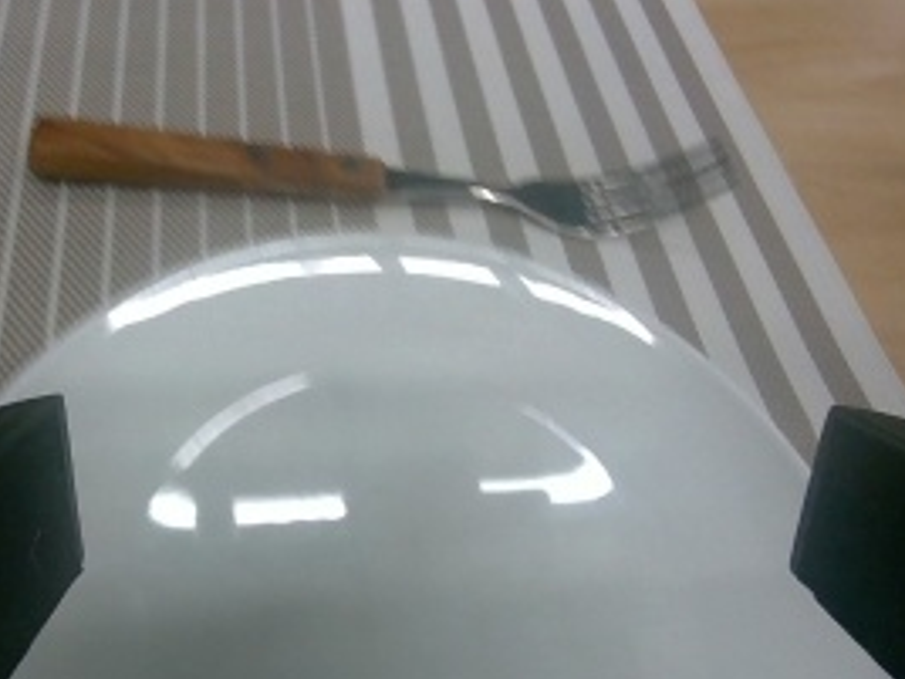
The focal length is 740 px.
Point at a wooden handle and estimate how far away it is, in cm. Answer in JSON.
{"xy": [102, 153], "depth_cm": 20.0}
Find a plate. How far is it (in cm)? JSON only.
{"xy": [440, 596], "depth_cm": 16.2}
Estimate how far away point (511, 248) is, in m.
0.220
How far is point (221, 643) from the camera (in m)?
0.151
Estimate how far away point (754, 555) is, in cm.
16.9
